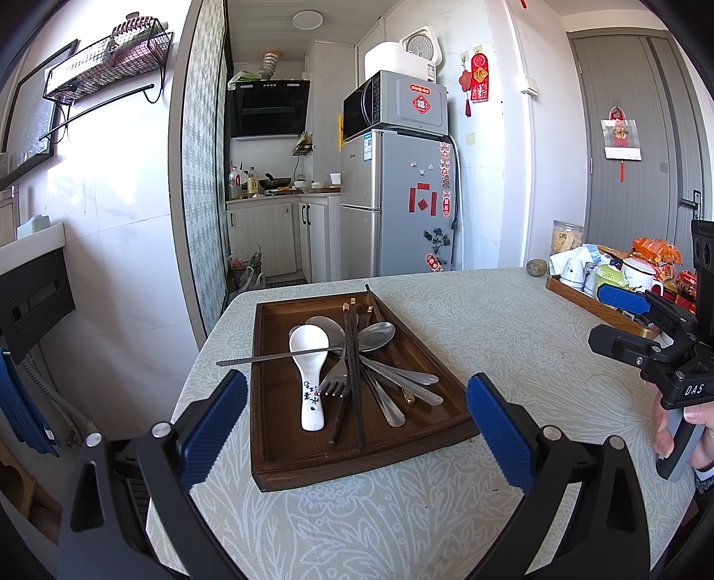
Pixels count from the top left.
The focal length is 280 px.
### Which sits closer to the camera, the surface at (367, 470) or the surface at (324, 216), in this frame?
surface at (367, 470)

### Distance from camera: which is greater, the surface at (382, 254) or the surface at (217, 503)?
surface at (382, 254)

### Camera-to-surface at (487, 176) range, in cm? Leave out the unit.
92.7

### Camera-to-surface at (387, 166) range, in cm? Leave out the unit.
92.2

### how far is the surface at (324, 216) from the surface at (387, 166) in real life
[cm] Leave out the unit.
54.7

